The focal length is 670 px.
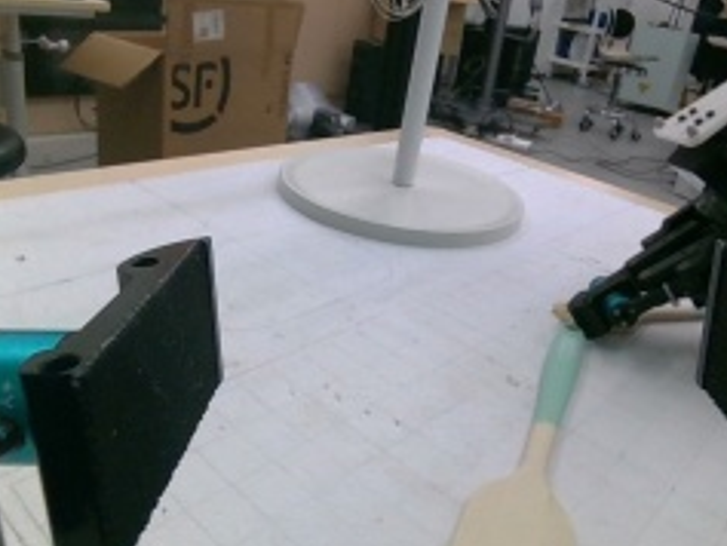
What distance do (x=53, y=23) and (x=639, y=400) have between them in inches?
82.16

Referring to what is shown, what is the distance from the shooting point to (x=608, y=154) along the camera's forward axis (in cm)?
347.7

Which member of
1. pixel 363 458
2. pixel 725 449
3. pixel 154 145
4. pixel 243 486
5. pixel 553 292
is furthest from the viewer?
pixel 154 145

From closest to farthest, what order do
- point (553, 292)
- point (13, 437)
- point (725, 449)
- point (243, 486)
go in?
1. point (13, 437)
2. point (243, 486)
3. point (725, 449)
4. point (553, 292)

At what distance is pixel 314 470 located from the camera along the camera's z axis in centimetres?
26.5

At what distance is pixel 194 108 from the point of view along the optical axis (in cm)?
185.0

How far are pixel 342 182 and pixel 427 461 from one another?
31.5 cm

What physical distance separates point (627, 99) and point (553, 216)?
15.226 ft

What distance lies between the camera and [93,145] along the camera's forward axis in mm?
2624

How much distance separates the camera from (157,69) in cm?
173.3

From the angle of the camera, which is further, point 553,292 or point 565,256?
point 565,256

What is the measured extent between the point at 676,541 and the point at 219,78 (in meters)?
1.840

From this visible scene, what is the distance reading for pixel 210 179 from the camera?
0.547 meters

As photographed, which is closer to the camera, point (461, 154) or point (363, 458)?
point (363, 458)

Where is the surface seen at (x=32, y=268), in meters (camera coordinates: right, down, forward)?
(-0.185, -0.003, 0.381)

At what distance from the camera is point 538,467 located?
0.924 feet

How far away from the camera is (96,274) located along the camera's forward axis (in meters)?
0.383

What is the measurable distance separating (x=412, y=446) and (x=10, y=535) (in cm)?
14.9

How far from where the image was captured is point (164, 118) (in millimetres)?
1777

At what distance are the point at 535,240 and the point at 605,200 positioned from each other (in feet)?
0.552

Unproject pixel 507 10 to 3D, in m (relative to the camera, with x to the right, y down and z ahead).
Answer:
(0.779, -1.417, 3.496)

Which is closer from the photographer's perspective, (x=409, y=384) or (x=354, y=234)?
(x=409, y=384)

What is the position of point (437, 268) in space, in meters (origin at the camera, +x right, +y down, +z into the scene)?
(0.050, -0.003, 0.448)
